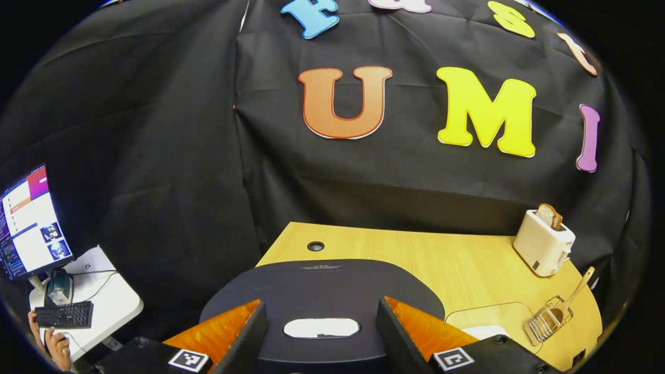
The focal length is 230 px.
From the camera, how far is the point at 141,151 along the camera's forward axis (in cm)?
56.0

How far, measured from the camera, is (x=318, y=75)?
72.0 cm

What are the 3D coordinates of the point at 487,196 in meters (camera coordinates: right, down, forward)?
(0.500, 0.016, 0.599)

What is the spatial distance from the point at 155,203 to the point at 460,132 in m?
1.057

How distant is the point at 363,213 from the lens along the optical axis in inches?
29.92

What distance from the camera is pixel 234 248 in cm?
91.1

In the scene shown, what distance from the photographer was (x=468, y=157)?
1.935 ft

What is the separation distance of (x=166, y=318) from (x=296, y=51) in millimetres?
1414

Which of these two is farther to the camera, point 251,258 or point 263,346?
point 251,258

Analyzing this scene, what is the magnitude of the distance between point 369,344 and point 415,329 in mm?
38

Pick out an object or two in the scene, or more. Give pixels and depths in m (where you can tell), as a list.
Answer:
- wire chopstick holder (546,319)
- wooden spoon (574,293)
- monitor (26,222)
- cream toaster (543,241)
- dark rice cooker (322,308): 0.150 m
- side desk (109,294)

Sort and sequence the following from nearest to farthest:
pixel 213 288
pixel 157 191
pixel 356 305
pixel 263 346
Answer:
1. pixel 263 346
2. pixel 356 305
3. pixel 157 191
4. pixel 213 288

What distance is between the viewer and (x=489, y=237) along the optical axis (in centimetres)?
64.4

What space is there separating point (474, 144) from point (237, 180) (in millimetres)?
886

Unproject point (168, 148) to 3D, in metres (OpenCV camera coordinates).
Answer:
(-0.586, -0.182, 0.638)

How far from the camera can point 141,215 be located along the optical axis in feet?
1.932

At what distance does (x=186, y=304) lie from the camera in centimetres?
72.2

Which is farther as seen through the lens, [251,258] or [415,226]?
[251,258]
